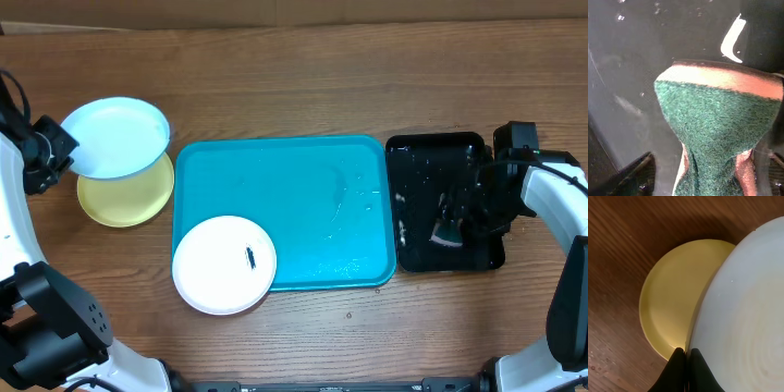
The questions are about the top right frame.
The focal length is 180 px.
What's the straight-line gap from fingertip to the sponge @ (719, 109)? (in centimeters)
3.5
